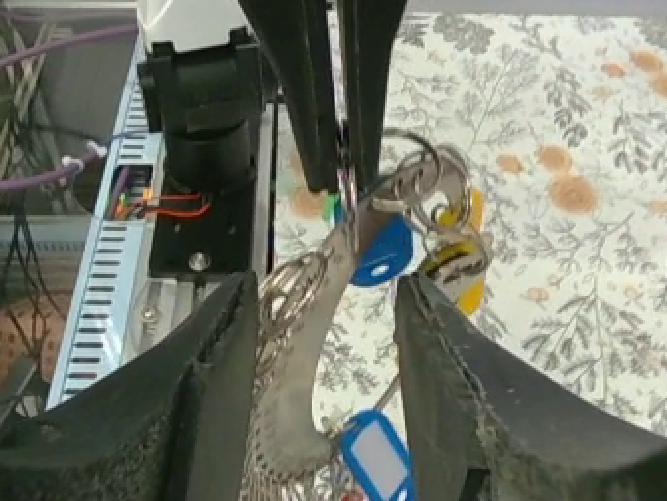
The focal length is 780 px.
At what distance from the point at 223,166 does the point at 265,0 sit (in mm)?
427

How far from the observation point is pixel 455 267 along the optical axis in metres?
0.205

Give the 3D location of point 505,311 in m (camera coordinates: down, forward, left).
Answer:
(0.041, 0.535, -0.117)

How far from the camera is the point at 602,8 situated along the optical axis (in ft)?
2.739

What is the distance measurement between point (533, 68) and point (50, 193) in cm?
43.3

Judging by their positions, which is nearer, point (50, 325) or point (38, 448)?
point (38, 448)

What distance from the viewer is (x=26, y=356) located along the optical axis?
19.68 inches

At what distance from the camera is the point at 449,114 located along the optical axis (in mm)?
659

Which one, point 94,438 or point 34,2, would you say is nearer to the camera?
point 94,438

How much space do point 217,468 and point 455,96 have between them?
61.2cm

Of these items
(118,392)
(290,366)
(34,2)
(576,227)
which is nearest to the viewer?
(118,392)

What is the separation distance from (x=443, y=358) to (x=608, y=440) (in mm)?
31

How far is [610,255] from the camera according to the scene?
56.9 cm

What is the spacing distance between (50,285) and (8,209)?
0.083 m

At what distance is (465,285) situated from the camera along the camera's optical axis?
213 mm

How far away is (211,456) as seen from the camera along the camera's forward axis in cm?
9.2

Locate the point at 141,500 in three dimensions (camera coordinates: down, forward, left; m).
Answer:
(0.019, 0.062, 0.015)

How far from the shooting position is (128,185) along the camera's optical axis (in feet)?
1.946

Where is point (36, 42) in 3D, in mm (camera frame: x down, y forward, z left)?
(-194, 714, 278)

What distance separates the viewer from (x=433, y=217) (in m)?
0.200

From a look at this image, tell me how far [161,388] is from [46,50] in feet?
2.263

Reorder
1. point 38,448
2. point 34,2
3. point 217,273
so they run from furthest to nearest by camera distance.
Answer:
point 34,2, point 217,273, point 38,448

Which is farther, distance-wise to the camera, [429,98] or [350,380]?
[429,98]
